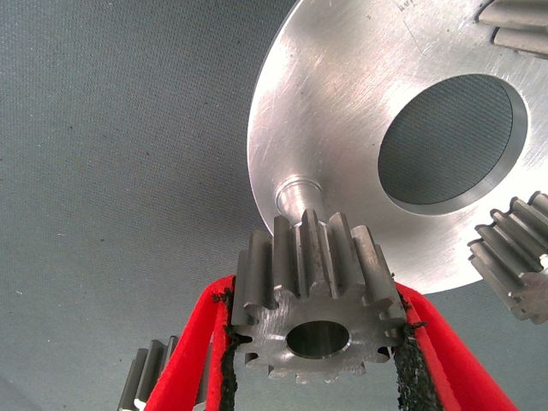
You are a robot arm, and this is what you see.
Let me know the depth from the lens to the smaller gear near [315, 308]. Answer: About 7.3 cm.
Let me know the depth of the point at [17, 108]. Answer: About 10.1 cm.
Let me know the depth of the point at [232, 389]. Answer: About 6.7 cm.
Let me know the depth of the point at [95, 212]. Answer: About 12.4 cm.
